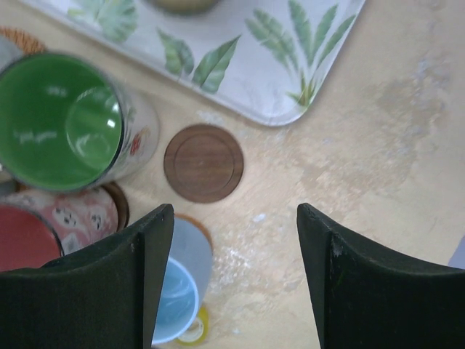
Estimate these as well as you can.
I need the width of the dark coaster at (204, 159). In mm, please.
90 mm

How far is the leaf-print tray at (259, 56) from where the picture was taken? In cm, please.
The depth is 31.3 cm.

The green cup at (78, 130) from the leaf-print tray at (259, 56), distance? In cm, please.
Roughly 21.2 cm in a straight line.

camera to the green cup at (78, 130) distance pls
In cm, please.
About 30.5 cm from the camera.

